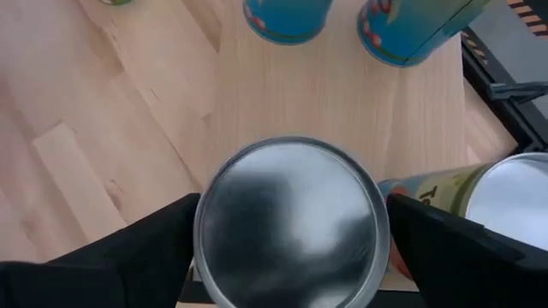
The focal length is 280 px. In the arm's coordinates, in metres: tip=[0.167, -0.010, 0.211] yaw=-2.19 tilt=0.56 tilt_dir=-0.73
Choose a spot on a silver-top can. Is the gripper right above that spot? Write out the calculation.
Silver-top can: at (290, 224)
Spot straight below the gripper: (300, 203)
Error right in the picture: about -0.006 m
Error up in the picture: about -0.008 m
Picture right, in the arm's axes = (cos(yaw), sin(yaw)) = (cos(-2.19), sin(-2.19)) = (-0.580, -0.814)
Picture up, in the arm's axes = (-sin(yaw), cos(yaw)) = (0.814, -0.580)
Move = error right * picture right + error up * picture up = -0.006 * (-0.580, -0.814) + (-0.008) * (0.814, -0.580) = (-0.003, 0.010) m
New position = tip + move = (0.167, -0.010) + (-0.003, 0.010) = (0.164, 0.000) m
Length of the move = sqrt((-0.003)^2 + 0.010^2) = 0.010 m
Lined up (within 0.02 m)? 0.010 < 0.02, so yes
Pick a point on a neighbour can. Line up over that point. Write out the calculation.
Neighbour can: at (501, 201)
Spot straight below the gripper: (300, 203)
Error right in the picture: about 0.075 m
Error up in the picture: about 0.000 m
Picture right, in the arm's axes = (cos(yaw), sin(yaw)) = (cos(-2.19), sin(-2.19)) = (-0.580, -0.814)
Picture up, in the arm's axes = (-sin(yaw), cos(yaw)) = (0.814, -0.580)
Move = error right * picture right + error up * picture up = 0.075 * (-0.580, -0.814) + 0.000 * (0.814, -0.580) = (-0.043, -0.061) m
New position = tip + move = (0.167, -0.010) + (-0.043, -0.061) = (0.124, -0.071) m
Length of the move = sqrt((-0.043)^2 + (-0.061)^2) = 0.075 m
Lined up already (within 0.02 m)? 0.075 >= 0.02, so no
